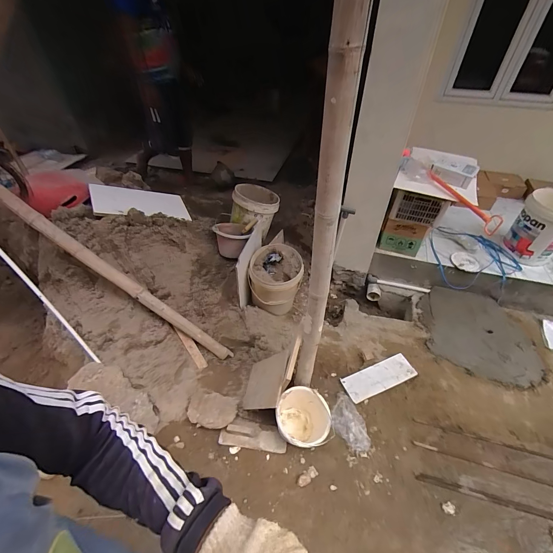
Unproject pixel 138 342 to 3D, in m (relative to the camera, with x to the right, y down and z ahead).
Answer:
(-0.750, 0.357, 1.590)

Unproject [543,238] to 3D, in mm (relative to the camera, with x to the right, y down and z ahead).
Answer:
(1668, -237, 1833)

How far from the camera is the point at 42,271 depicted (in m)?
1.80

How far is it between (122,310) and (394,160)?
1667mm

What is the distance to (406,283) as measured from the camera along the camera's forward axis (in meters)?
2.20

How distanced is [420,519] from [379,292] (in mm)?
1322

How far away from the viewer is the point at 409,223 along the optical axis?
189.5cm

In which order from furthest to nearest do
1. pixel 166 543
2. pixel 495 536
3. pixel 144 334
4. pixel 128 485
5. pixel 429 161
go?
pixel 429 161
pixel 144 334
pixel 495 536
pixel 128 485
pixel 166 543

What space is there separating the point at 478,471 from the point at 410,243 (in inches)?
51.01

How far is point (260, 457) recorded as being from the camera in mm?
1368

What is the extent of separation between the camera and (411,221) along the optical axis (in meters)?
1.87

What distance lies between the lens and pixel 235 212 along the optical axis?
6.657 feet

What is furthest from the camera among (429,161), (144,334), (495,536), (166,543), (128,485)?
(429,161)

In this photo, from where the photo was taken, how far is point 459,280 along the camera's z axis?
2.01 m

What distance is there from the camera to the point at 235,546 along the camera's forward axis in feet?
0.96

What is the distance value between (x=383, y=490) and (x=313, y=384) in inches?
21.24

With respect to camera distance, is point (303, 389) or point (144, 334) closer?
point (303, 389)

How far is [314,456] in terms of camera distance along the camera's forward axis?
4.514 ft

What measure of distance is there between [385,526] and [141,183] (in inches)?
90.09

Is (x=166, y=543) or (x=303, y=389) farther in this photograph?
(x=303, y=389)

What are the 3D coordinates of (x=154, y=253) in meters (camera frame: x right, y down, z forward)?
(-0.711, -0.135, 1.701)

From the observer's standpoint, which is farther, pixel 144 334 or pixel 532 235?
pixel 532 235

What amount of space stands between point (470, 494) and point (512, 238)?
1.61 meters
